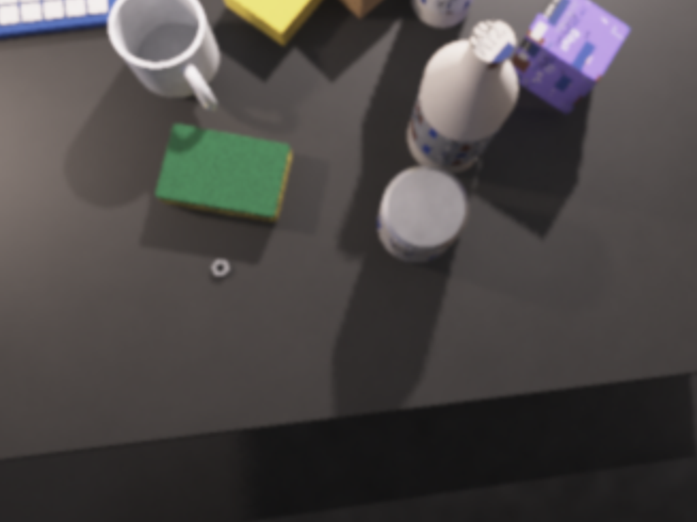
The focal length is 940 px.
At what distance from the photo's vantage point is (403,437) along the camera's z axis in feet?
5.031

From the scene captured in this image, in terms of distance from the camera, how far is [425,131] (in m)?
0.801

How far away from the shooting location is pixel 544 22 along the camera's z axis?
2.649ft

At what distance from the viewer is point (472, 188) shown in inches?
36.06

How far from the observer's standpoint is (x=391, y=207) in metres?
0.803

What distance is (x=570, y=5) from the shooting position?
2.655 ft
